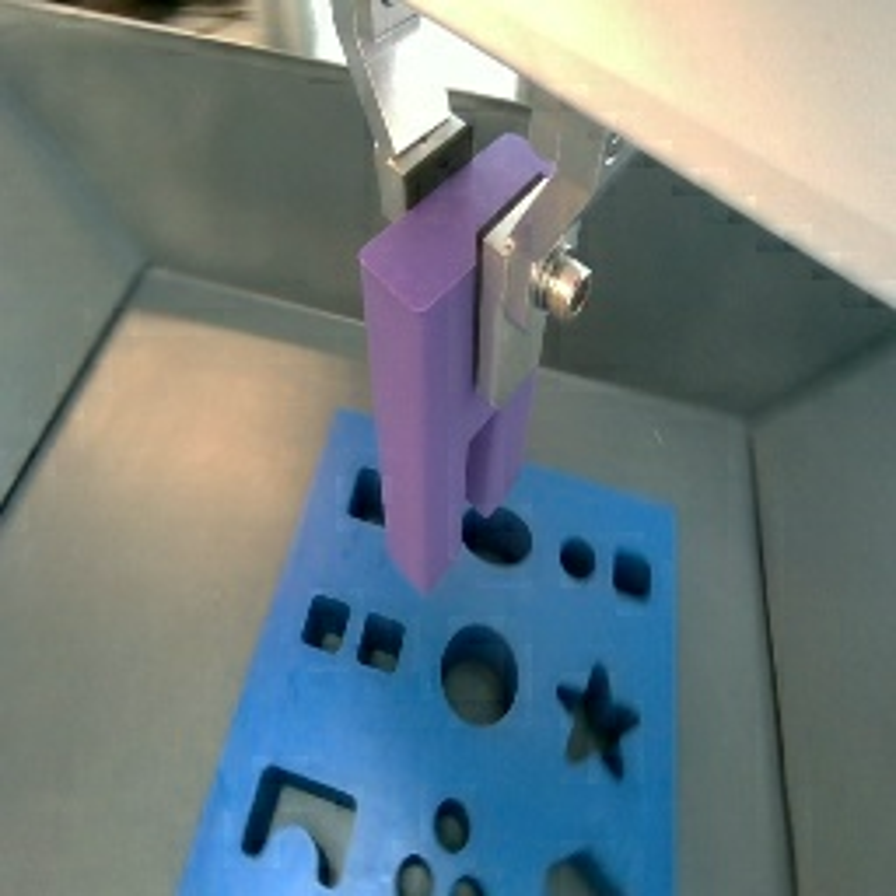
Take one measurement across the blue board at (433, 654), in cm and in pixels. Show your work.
Actual span ≈ 23.3 cm
Edge pixels: (257, 654), (673, 654)
Span in the image = 673 − 257 = 416 px
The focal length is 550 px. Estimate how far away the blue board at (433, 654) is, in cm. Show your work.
Distance from the camera = focal length × actual span ÷ span in the image = 550 × 23.3 ÷ 416 = 30.8 cm
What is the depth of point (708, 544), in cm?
39.5
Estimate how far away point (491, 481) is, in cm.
19.1
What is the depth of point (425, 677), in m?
0.298
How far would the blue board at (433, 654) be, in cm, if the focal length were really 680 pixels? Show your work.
Distance from the camera = focal length × actual span ÷ span in the image = 680 × 23.3 ÷ 416 = 38.1 cm
